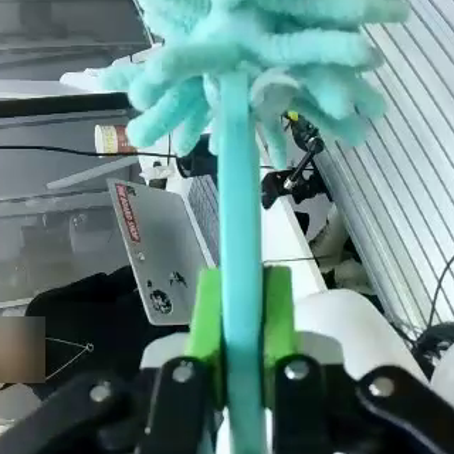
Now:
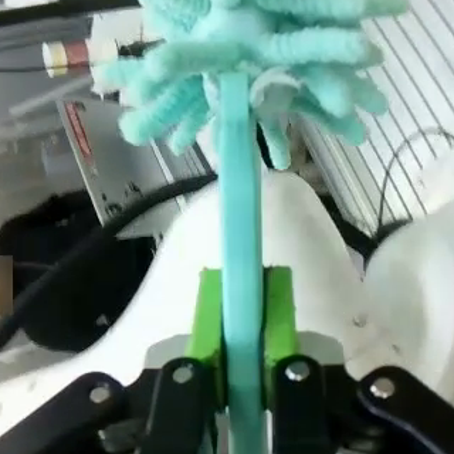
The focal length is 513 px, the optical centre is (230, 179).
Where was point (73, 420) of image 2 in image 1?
on the gripper
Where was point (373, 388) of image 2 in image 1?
on the gripper
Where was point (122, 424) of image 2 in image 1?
on the gripper
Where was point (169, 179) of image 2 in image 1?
hidden
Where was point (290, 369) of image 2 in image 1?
on the gripper
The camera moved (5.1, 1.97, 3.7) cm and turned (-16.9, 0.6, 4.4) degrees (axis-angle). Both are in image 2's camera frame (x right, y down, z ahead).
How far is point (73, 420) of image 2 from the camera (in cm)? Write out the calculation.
Match in image 1: it moves with the camera, so can't triangulate
Depth ~ 8.9 cm
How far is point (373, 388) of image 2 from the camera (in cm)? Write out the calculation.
Match in image 1: it moves with the camera, so can't triangulate
Depth ~ 9.8 cm
